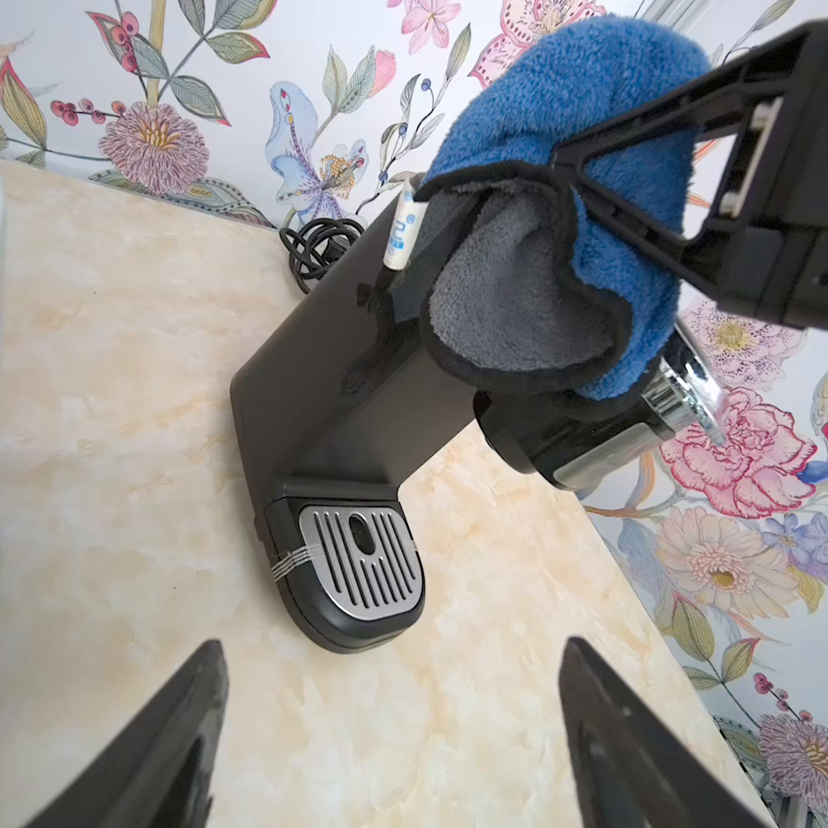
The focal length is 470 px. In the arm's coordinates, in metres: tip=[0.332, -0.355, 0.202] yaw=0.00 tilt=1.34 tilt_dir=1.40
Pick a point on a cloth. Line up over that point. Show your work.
Cloth: at (528, 106)
Where the gripper would land: (149, 805)
Error right in the picture: about 0.003 m
Error up in the picture: about 0.150 m
Picture right, in the arm's axes = (cos(yaw), sin(yaw)) = (cos(0.00), sin(0.00)) = (1.000, 0.000)
Picture up, in the arm's axes = (-sin(yaw), cos(yaw)) = (0.000, 1.000)
Move = error right * picture right + error up * picture up = 0.003 * (1.000, 0.000) + 0.150 * (0.000, 1.000) = (0.003, 0.150) m
New position = tip + move = (0.332, -0.355) + (0.003, 0.150) = (0.335, -0.205) m
Distance to move = sqrt(0.003^2 + 0.150^2) = 0.150 m
Lined up before moving (within 0.02 m)? 0.150 >= 0.02, so no
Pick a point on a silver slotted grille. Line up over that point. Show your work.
Silver slotted grille: at (361, 567)
Where the gripper would land: (149, 805)
Error right in the picture: about 0.072 m
Error up in the picture: about 0.106 m
Picture right, in the arm's axes = (cos(yaw), sin(yaw)) = (cos(0.00), sin(0.00)) = (1.000, 0.000)
Picture up, in the arm's axes = (-sin(yaw), cos(yaw)) = (0.000, 1.000)
Move = error right * picture right + error up * picture up = 0.072 * (1.000, 0.000) + 0.106 * (0.000, 1.000) = (0.072, 0.106) m
New position = tip + move = (0.332, -0.355) + (0.072, 0.106) = (0.404, -0.249) m
Distance to move = sqrt(0.072^2 + 0.106^2) = 0.128 m
Lined up before moving (within 0.02 m)? 0.128 >= 0.02, so no
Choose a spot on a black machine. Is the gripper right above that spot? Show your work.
Black machine: at (337, 372)
Where the gripper would land: (149, 805)
Error right in the picture: about 0.008 m
Error up in the picture: about 0.161 m
Picture right, in the arm's axes = (cos(yaw), sin(yaw)) = (cos(0.00), sin(0.00)) = (1.000, 0.000)
Picture up, in the arm's axes = (-sin(yaw), cos(yaw)) = (0.000, 1.000)
Move = error right * picture right + error up * picture up = 0.008 * (1.000, 0.000) + 0.161 * (0.000, 1.000) = (0.008, 0.161) m
New position = tip + move = (0.332, -0.355) + (0.008, 0.161) = (0.340, -0.194) m
Distance to move = sqrt(0.008^2 + 0.161^2) = 0.161 m
Lined up (within 0.02 m)? 0.161 >= 0.02, so no
